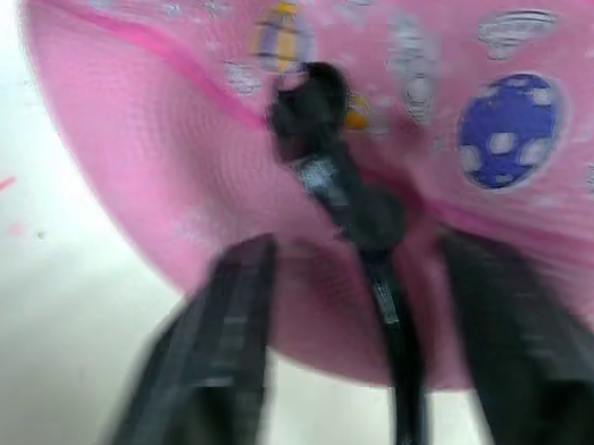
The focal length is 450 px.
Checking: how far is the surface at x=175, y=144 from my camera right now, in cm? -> about 11.2 cm
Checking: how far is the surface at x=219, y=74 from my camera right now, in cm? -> about 11.7 cm
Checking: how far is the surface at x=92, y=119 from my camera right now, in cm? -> about 11.1 cm
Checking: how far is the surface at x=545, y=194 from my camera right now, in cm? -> about 8.2 cm
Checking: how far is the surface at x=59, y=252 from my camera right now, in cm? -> about 18.6 cm
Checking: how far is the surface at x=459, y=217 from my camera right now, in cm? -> about 9.5 cm
